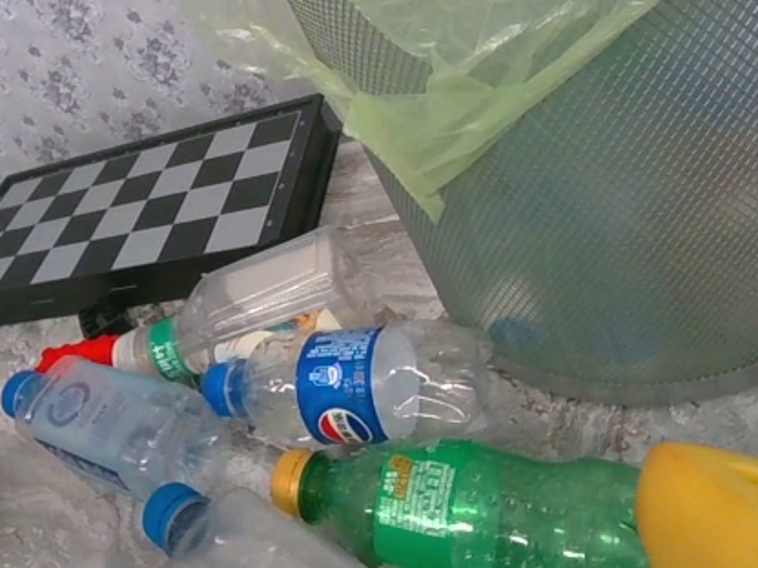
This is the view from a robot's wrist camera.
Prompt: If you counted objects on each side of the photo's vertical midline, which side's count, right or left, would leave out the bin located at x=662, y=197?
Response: Left

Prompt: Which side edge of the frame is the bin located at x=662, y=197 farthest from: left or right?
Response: Left

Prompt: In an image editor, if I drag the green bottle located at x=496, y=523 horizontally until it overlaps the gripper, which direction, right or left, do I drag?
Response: Left

